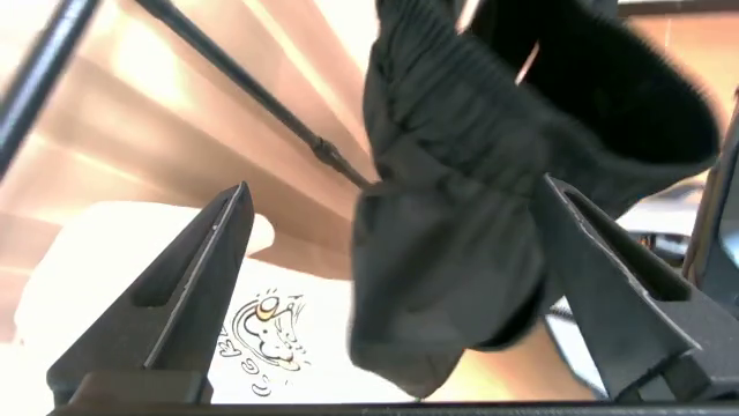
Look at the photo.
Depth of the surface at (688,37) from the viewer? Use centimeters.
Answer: 126.4 centimeters
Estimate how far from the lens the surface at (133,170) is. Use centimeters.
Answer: 58.3 centimeters
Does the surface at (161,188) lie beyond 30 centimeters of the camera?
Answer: yes
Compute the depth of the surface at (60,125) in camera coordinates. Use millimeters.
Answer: 480 millimeters
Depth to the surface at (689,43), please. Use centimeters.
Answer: 125.6 centimeters
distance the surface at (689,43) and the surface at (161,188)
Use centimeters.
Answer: 163.7 centimeters
